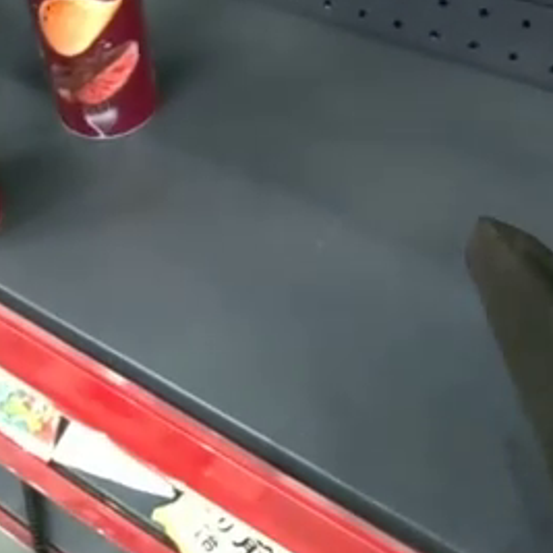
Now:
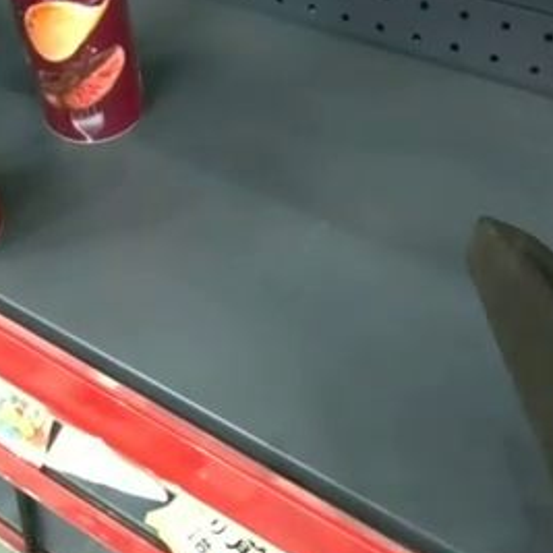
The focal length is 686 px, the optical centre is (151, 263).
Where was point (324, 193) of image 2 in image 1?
[338, 192]
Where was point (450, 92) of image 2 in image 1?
[468, 90]
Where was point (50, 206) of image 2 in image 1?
[62, 201]
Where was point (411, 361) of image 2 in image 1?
[425, 363]
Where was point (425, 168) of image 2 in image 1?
[442, 168]
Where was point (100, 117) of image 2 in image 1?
[113, 112]
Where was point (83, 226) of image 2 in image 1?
[95, 222]
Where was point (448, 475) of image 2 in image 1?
[462, 479]
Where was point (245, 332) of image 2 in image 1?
[257, 331]
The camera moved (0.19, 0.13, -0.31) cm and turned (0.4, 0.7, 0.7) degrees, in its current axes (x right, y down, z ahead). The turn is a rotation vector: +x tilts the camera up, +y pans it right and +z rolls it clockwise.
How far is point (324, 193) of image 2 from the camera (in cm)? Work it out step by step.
Same point in image 1: (338, 192)
Lens distortion: small
Corrected for the turn = (338, 192) rotated by (-0.4, -0.7, -0.7) degrees = (328, 195)
Parallax in x = 328 - 324 = 4 px, too small to triangulate
Depth by eye ≈ 38.1 cm
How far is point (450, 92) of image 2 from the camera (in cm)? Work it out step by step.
Same point in image 1: (468, 90)
Lens distortion: small
Corrected for the turn = (468, 90) rotated by (-0.4, -0.7, -0.7) degrees = (455, 92)
Parallax in x = 455 - 450 = 5 px, too small to triangulate
Depth by eye ≈ 42.3 cm
